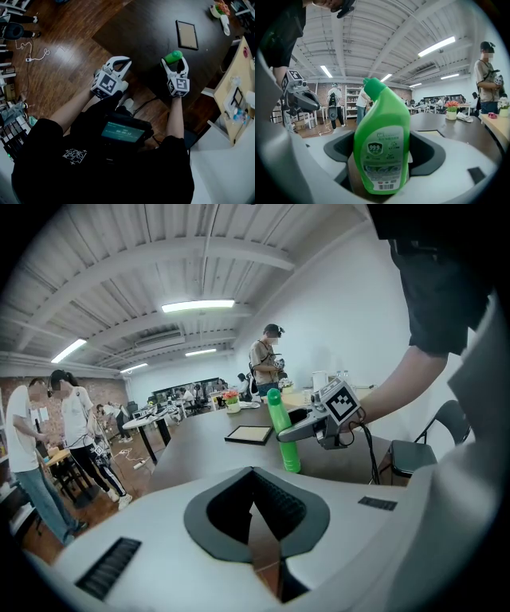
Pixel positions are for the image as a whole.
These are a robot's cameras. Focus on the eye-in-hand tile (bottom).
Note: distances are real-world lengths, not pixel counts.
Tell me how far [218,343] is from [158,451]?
4.824 m

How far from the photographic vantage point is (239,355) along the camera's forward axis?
16.268ft

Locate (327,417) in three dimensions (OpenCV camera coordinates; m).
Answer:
(0.145, 0.023, 0.209)

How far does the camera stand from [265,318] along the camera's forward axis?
8.438 ft

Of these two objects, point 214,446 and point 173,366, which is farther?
point 173,366

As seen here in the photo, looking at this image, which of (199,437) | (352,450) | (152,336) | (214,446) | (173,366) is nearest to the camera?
(352,450)

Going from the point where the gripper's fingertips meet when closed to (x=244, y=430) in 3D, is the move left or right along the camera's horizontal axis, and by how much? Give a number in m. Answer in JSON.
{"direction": "left", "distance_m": 0.047}

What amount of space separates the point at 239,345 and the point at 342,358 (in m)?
4.121

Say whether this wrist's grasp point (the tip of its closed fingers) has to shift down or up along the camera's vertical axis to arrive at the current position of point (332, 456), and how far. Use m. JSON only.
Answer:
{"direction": "down", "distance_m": 0.102}

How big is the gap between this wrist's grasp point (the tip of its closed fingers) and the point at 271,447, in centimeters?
34.5

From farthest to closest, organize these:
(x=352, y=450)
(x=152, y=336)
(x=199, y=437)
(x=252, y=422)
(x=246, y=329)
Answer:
(x=246, y=329), (x=152, y=336), (x=252, y=422), (x=199, y=437), (x=352, y=450)

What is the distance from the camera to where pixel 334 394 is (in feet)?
0.639

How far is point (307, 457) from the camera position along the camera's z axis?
1.107 feet

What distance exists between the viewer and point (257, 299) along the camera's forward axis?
236.8 cm

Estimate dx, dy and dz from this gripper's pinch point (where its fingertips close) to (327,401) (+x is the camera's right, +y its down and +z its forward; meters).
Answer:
(0.129, -0.061, 0.090)

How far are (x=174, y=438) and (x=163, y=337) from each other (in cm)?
367.1

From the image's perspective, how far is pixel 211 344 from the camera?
4.932 metres

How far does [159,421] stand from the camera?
65.43 inches

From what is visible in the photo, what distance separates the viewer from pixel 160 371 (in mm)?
4343

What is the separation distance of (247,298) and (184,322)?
191.8 cm

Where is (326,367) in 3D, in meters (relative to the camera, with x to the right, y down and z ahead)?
(1.126, -0.578, 1.627)

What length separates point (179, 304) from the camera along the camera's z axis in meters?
1.330

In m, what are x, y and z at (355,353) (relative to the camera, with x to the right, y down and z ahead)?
(1.269, -0.642, 1.141)

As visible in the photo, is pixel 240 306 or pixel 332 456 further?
pixel 240 306

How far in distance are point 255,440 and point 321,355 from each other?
5.935 feet

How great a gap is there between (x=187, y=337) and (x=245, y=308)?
8.000 ft

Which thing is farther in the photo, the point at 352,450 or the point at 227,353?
the point at 227,353
